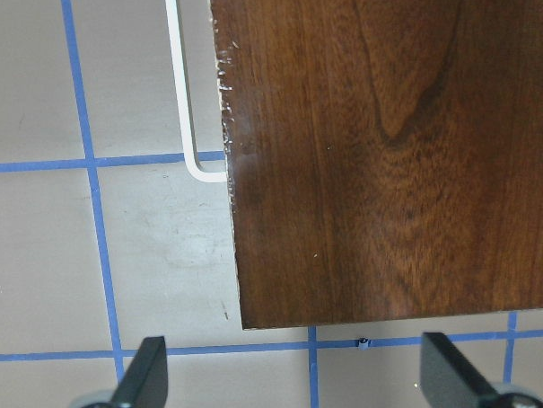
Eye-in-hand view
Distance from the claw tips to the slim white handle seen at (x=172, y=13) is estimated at 23.4 cm.
